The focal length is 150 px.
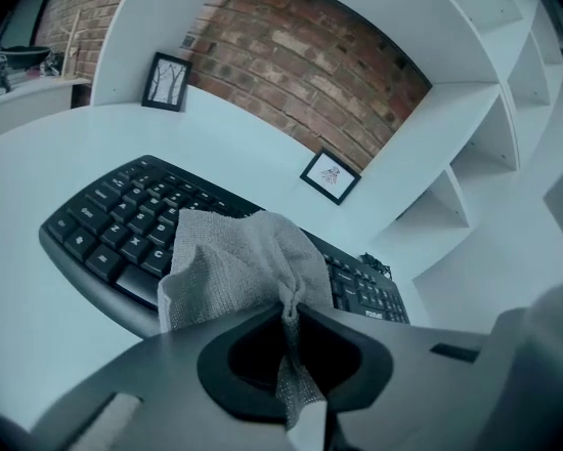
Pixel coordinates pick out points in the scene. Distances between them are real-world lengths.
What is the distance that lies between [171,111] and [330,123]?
18.78 inches

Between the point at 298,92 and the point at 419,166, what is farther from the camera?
the point at 298,92

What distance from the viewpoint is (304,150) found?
0.434 m

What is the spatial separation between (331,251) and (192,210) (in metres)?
0.168

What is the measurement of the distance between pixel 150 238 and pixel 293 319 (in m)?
0.113

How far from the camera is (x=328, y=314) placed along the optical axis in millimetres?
81

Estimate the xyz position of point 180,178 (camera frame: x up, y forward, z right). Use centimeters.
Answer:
(4.9, 14.4, -10.6)

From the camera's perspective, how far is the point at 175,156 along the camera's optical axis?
0.200 meters

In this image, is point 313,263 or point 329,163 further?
point 329,163

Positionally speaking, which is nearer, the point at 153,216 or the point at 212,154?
the point at 153,216

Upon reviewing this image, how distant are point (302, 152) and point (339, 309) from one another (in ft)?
1.396

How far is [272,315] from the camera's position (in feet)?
0.282

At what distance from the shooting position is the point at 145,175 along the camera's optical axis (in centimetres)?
12.1

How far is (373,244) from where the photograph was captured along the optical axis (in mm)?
386

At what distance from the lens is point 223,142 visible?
32.8 centimetres

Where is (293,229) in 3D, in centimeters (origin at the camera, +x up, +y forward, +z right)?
(-0.3, 13.7, 1.0)

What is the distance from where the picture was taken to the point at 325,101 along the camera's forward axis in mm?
399
